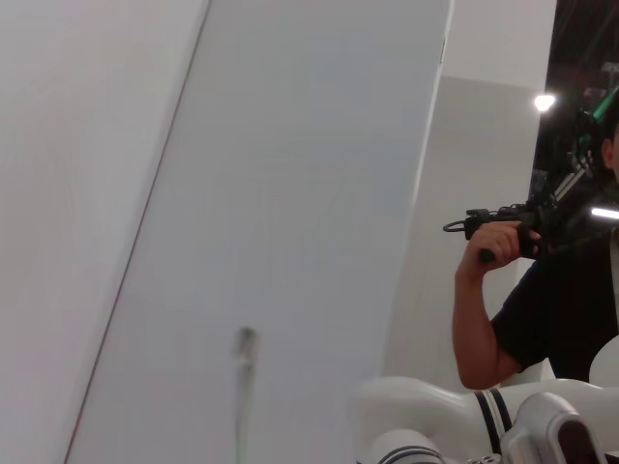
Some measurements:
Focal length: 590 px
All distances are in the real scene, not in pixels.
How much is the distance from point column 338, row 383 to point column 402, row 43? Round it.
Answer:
Around 0.47 m
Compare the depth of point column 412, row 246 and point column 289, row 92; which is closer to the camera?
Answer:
Point column 289, row 92
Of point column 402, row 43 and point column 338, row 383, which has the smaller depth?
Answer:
Point column 338, row 383
